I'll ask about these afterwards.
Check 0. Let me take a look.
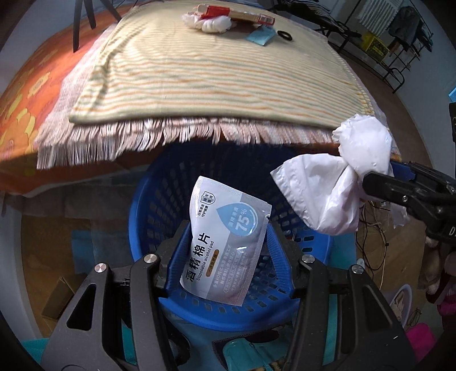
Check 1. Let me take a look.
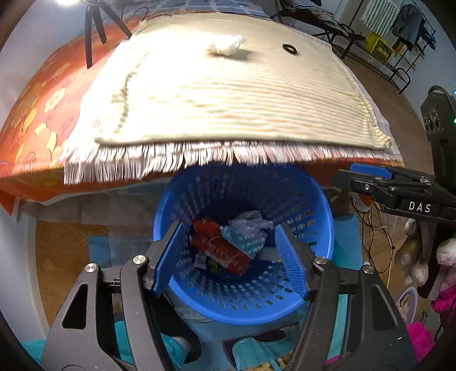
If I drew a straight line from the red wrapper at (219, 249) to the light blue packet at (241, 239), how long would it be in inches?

2 inches.

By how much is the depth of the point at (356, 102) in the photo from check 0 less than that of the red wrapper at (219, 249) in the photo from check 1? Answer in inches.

5 inches.

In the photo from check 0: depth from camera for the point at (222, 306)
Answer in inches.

7 inches.

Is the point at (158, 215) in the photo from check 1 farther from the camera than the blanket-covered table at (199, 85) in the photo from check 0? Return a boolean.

True

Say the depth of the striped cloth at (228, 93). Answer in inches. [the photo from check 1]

8 inches.

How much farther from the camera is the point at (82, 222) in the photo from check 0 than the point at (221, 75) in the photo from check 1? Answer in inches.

5 inches.

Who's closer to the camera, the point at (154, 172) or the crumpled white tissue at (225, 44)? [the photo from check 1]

The point at (154, 172).

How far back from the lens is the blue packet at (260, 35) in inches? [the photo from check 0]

9 inches.

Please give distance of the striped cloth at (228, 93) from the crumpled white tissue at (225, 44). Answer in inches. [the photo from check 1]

5 inches.

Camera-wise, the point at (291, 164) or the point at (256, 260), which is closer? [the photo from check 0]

The point at (256, 260).

